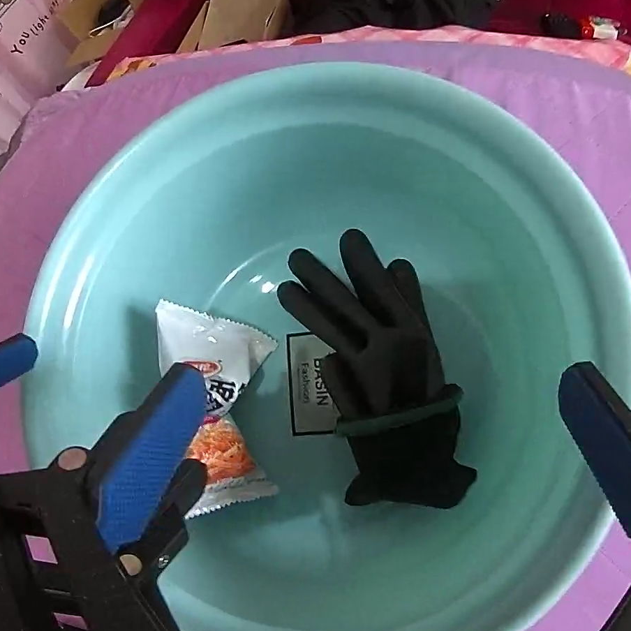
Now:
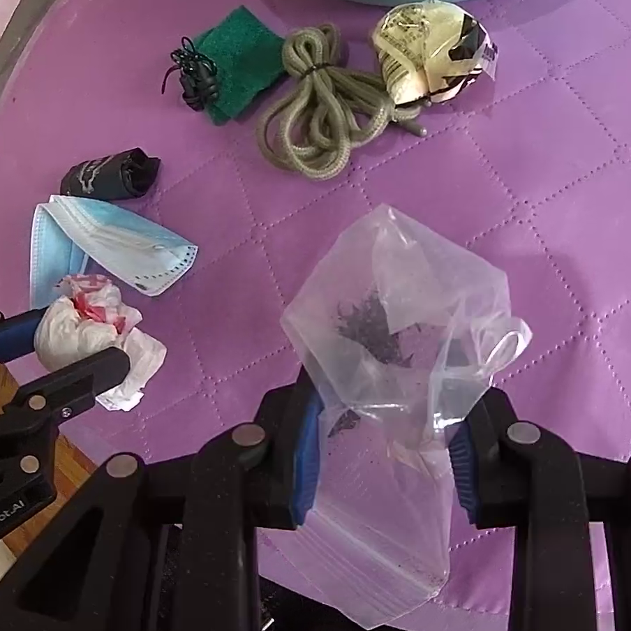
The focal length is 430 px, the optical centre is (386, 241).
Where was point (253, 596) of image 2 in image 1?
on the gripper
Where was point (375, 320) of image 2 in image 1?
out of view
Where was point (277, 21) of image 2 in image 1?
hidden
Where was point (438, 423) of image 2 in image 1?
out of view
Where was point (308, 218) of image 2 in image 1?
out of view
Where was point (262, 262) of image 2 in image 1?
out of view
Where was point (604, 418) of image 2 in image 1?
out of view
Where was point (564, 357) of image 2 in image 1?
out of view
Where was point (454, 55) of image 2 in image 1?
out of view
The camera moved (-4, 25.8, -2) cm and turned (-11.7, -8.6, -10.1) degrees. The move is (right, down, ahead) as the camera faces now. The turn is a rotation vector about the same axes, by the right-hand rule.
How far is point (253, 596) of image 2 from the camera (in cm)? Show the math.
Same point in image 1: it moves with the camera, so can't triangulate
Depth by eye ≈ 4.3 cm
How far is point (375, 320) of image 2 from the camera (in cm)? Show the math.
Same point in image 1: out of view, so can't triangulate
Depth by eye ≈ 9.6 cm
